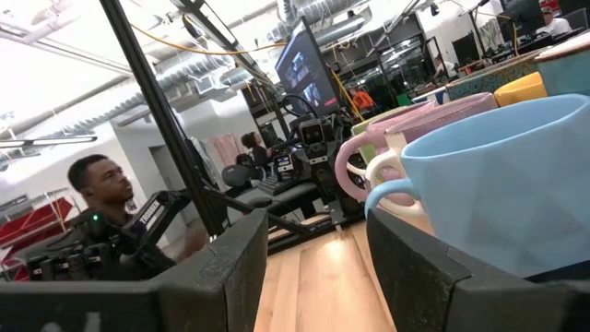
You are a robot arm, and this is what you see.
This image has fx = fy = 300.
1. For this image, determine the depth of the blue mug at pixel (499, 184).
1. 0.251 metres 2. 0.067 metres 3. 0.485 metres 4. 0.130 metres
4
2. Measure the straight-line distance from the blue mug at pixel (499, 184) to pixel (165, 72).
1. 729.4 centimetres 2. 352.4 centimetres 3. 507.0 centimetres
3
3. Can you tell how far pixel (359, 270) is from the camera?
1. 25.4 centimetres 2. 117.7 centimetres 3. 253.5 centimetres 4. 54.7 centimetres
4
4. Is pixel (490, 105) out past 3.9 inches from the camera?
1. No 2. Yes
2
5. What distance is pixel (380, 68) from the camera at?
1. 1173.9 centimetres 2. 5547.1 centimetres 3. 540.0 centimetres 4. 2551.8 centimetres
3
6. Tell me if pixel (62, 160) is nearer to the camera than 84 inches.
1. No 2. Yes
1
